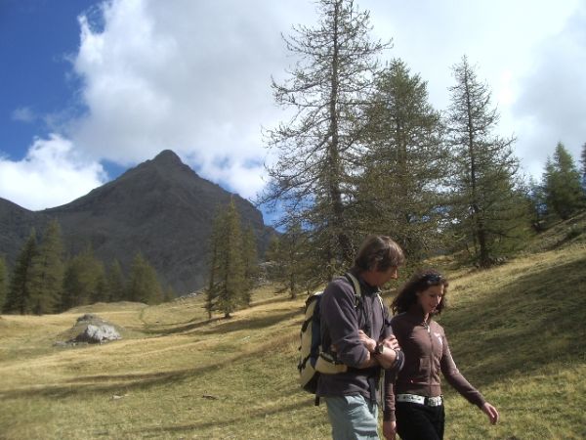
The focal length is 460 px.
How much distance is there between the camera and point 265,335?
22.8 m

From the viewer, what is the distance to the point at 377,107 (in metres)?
16.6

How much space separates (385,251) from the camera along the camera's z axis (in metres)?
3.54

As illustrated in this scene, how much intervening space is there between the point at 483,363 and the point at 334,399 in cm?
827

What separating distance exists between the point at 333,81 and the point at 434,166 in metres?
9.68

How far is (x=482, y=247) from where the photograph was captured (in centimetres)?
2720

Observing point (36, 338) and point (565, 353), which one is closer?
point (565, 353)

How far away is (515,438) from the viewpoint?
21.6 ft

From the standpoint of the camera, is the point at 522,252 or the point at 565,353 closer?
the point at 565,353

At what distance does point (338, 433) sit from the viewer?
333 cm

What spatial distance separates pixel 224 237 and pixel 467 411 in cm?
3998

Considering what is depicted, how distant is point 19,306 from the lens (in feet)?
206

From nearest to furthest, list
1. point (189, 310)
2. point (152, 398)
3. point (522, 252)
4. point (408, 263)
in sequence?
1. point (152, 398)
2. point (408, 263)
3. point (522, 252)
4. point (189, 310)

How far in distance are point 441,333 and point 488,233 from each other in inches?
1006

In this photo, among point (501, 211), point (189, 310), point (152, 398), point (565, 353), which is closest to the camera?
point (565, 353)

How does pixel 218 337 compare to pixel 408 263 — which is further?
pixel 218 337

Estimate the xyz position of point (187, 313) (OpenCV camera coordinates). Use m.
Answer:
(-14.38, 12.66, 62.53)

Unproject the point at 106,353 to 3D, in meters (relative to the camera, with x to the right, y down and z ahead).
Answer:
(-10.98, 7.86, 27.19)

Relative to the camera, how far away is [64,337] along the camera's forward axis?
37.2m

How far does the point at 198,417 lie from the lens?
1197 centimetres

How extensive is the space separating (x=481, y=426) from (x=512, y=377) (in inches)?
86.1

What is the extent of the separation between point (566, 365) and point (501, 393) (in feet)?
5.02

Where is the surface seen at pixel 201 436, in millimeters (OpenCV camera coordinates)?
(-1980, 4690, 9992)
